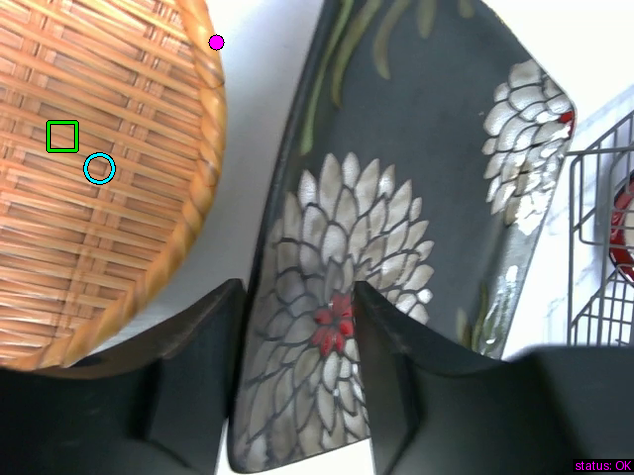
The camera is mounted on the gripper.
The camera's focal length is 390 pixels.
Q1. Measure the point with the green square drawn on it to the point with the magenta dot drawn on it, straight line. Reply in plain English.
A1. The Euclidean distance from the point with the green square drawn on it to the point with the magenta dot drawn on it measures 56 mm.

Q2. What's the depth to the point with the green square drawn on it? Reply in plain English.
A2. The range from the camera to the point with the green square drawn on it is 116 mm.

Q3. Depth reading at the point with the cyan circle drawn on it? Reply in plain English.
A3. Seen from the camera, the point with the cyan circle drawn on it lies at a depth of 123 mm.

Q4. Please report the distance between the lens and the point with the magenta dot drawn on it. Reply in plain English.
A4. By my estimate, the point with the magenta dot drawn on it is 126 mm from the camera.

